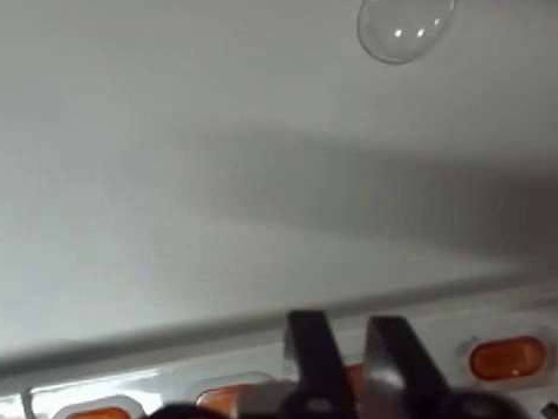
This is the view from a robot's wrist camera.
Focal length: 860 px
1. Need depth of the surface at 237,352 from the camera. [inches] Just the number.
10.2
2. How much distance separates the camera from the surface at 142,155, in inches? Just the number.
11.6
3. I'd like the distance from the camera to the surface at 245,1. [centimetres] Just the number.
29.4
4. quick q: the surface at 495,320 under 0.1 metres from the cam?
no
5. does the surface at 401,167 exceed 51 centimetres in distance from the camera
no
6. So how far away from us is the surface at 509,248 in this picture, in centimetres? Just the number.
29.8
